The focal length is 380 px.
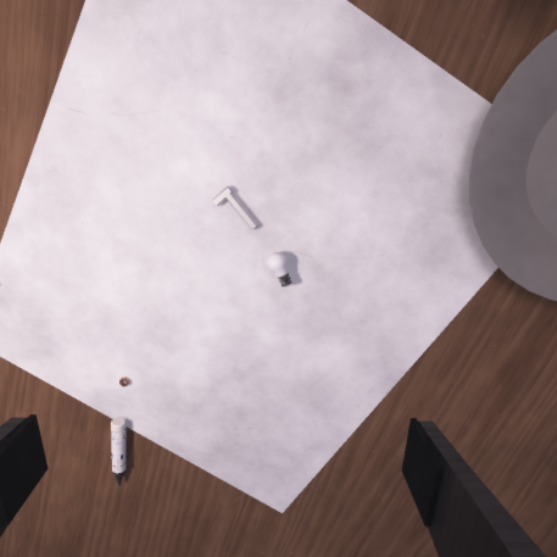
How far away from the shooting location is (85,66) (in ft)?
1.138

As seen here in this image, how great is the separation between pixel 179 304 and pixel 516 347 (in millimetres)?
348

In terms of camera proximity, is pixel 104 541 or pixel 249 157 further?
pixel 104 541

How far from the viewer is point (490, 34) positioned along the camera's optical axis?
31.3cm

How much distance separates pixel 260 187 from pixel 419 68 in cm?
16.4

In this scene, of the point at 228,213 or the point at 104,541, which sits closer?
the point at 228,213

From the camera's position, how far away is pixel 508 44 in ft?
1.031

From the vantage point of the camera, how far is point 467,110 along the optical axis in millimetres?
329

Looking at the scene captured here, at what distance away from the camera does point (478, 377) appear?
0.400 meters

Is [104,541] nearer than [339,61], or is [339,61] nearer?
[339,61]

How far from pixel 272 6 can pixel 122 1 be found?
127 mm

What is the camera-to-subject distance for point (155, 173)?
36.9 centimetres

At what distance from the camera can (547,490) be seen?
434 millimetres

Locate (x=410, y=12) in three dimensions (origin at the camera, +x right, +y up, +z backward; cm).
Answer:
(10.5, 21.1, -31.4)

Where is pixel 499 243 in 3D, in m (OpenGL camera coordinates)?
(0.196, 0.031, -0.344)

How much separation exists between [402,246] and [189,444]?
1.104 feet

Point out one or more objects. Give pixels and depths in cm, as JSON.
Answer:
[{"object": "bulb", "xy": [279, 268], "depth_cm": 36.6}, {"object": "hex key", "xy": [235, 205], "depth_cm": 36.2}, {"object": "marker", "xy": [118, 447], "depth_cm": 45.2}]

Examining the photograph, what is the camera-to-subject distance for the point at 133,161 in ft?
1.205
